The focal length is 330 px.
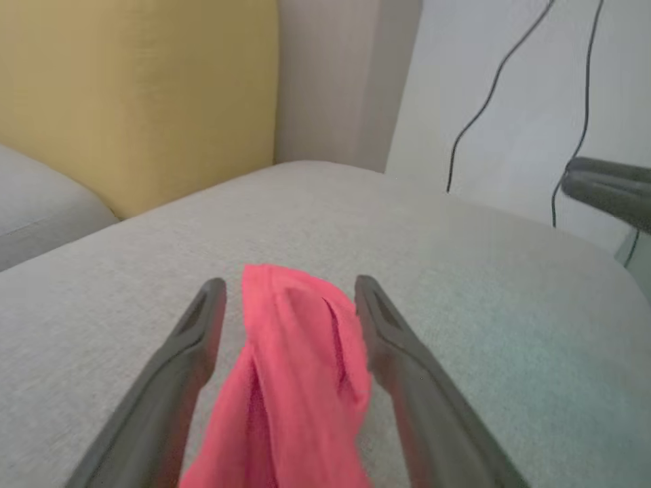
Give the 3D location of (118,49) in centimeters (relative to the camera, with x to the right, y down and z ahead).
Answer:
(-25.3, -24.0, 38.2)

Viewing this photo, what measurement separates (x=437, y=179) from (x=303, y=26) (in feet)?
1.37

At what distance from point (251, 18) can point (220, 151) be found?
207mm

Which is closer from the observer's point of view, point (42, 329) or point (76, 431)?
point (76, 431)

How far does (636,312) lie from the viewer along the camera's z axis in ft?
1.07

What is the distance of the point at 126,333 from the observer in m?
0.19

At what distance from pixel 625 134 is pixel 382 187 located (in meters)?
0.45

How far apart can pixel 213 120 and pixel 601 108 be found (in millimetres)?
655

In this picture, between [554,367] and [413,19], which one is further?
[413,19]

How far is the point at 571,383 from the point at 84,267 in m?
0.38

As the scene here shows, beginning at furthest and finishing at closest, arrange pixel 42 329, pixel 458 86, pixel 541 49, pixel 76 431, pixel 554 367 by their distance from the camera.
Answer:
pixel 458 86
pixel 541 49
pixel 554 367
pixel 42 329
pixel 76 431

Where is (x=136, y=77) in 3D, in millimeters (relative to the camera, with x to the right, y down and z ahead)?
(-238, -212, 398)

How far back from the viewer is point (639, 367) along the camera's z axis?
264 mm

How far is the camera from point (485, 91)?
0.67m

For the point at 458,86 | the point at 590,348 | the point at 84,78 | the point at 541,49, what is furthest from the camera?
the point at 458,86

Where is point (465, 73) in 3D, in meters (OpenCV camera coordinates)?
(0.268, -0.329, 0.675)

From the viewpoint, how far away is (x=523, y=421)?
0.20 metres

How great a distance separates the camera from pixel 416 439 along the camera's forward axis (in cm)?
6.5

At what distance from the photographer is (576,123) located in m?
0.63

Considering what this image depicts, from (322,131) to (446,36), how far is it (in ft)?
0.98

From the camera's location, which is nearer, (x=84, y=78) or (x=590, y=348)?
(x=590, y=348)

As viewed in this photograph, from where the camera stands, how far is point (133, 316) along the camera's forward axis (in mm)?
203

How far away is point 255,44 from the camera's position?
534mm
